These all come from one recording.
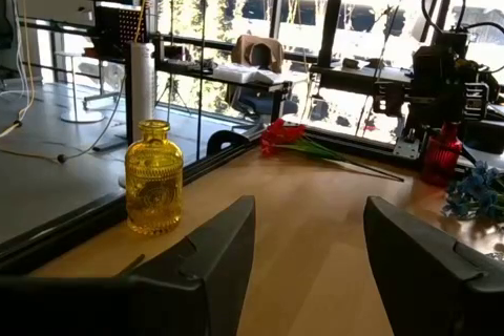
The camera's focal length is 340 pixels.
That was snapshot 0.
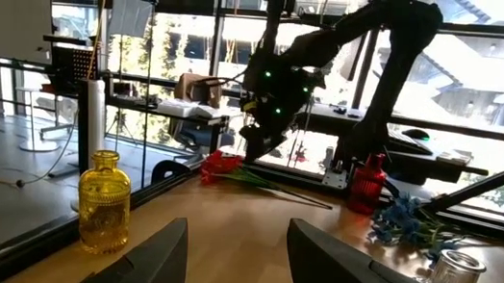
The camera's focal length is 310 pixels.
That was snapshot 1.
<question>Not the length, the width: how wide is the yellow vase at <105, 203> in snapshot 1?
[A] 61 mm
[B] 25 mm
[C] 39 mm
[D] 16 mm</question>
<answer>A</answer>
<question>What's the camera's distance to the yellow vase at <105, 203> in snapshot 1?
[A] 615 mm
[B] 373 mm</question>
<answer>B</answer>
